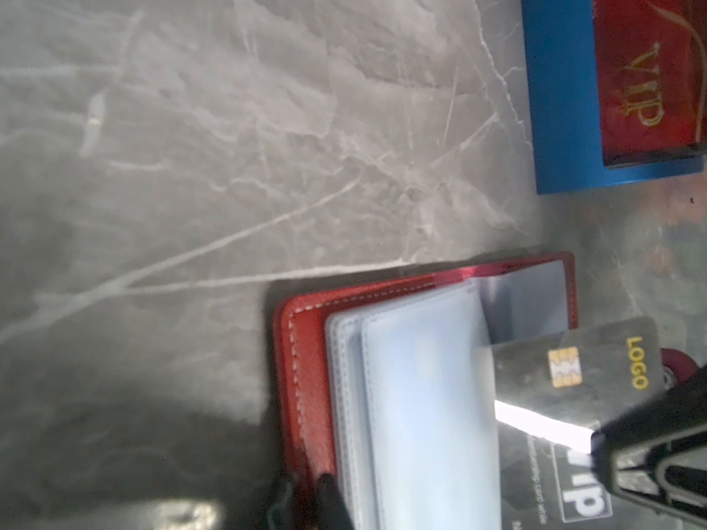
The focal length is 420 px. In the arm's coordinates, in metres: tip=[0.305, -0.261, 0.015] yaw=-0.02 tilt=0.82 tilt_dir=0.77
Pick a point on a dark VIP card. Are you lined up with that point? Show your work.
Dark VIP card: at (573, 465)
Spot straight below the gripper: (312, 493)
Error right in the picture ≈ 0.086 m
Error up in the picture ≈ -0.008 m (measured parallel to the ground, though from here the point appears above the landing spot)
Picture right, in the arm's axes = (cos(yaw), sin(yaw)) = (cos(-0.02), sin(-0.02)) = (1.000, -0.020)
Picture up, in the arm's axes = (-sin(yaw), cos(yaw)) = (0.020, 1.000)
Move = error right * picture right + error up * picture up = 0.086 * (1.000, -0.020) + (-0.008) * (0.020, 1.000) = (0.086, -0.010) m
New position = tip + move = (0.305, -0.261) + (0.086, -0.010) = (0.391, -0.271) m
Distance to move = sqrt(0.086^2 + (-0.010)^2) = 0.087 m
Lined up (within 0.02 m)? 0.087 >= 0.02, so no
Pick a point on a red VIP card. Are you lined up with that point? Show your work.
Red VIP card: at (676, 23)
Spot straight below the gripper: (312, 493)
Error right in the picture ≈ 0.138 m
Error up in the picture ≈ 0.135 m
Picture right, in the arm's axes = (cos(yaw), sin(yaw)) = (cos(-0.02), sin(-0.02)) = (1.000, -0.020)
Picture up, in the arm's axes = (-sin(yaw), cos(yaw)) = (0.020, 1.000)
Move = error right * picture right + error up * picture up = 0.138 * (1.000, -0.020) + 0.135 * (0.020, 1.000) = (0.141, 0.132) m
New position = tip + move = (0.305, -0.261) + (0.141, 0.132) = (0.446, -0.129) m
Distance to move = sqrt(0.141^2 + 0.132^2) = 0.193 m
Lined up (within 0.02 m)? 0.193 >= 0.02, so no
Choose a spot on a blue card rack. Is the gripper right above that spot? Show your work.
Blue card rack: at (555, 75)
Spot straight below the gripper: (312, 493)
Error right in the picture ≈ 0.116 m
Error up in the picture ≈ 0.122 m
Picture right, in the arm's axes = (cos(yaw), sin(yaw)) = (cos(-0.02), sin(-0.02)) = (1.000, -0.020)
Picture up, in the arm's axes = (-sin(yaw), cos(yaw)) = (0.020, 1.000)
Move = error right * picture right + error up * picture up = 0.116 * (1.000, -0.020) + 0.122 * (0.020, 1.000) = (0.118, 0.120) m
New position = tip + move = (0.305, -0.261) + (0.118, 0.120) = (0.423, -0.141) m
Distance to move = sqrt(0.118^2 + 0.120^2) = 0.168 m
Lined up (within 0.02 m)? 0.168 >= 0.02, so no
